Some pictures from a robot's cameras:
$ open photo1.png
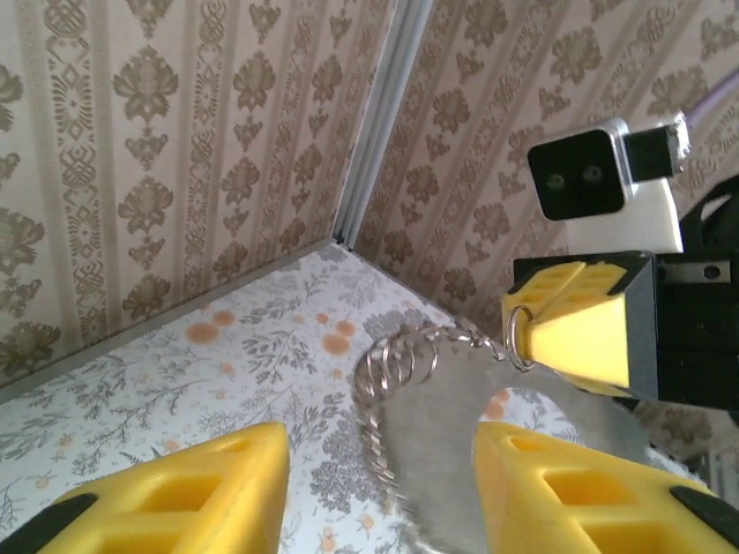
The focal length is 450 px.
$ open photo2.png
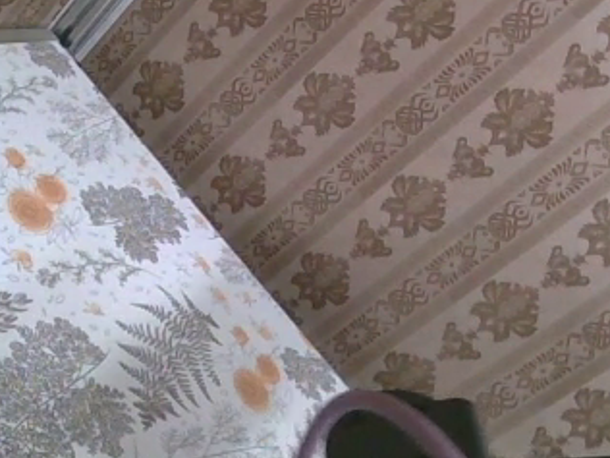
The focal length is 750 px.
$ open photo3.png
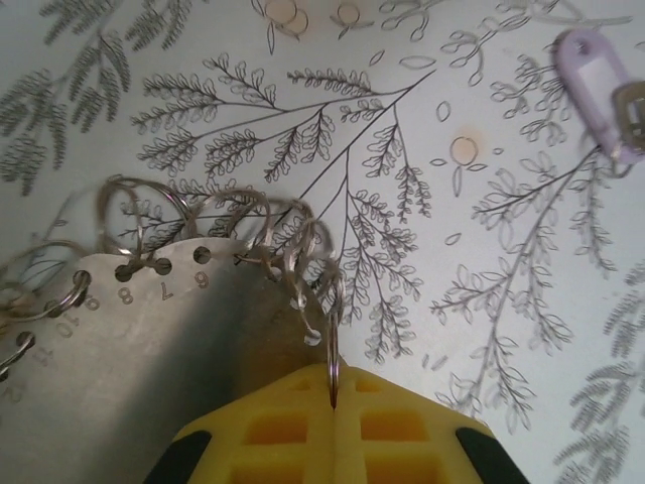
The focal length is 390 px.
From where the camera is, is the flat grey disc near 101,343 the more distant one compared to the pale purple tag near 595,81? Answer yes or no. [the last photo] No.
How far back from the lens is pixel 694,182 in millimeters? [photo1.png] 589 millimetres.
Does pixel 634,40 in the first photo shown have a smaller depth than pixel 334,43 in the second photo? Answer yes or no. Yes.
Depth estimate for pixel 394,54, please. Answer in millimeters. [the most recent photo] 120 millimetres.
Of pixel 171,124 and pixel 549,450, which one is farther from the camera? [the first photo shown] Pixel 171,124.
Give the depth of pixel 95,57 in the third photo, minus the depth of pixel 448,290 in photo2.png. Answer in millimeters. -693 millimetres.
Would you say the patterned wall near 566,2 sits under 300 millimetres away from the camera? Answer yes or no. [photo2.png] No.
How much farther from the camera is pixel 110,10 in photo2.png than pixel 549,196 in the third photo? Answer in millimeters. 696 millimetres.
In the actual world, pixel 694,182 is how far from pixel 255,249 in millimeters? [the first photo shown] 638 millimetres.
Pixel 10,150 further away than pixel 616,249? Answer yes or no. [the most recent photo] No.
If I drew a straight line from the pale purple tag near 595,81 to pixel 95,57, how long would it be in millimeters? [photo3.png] 154 millimetres.
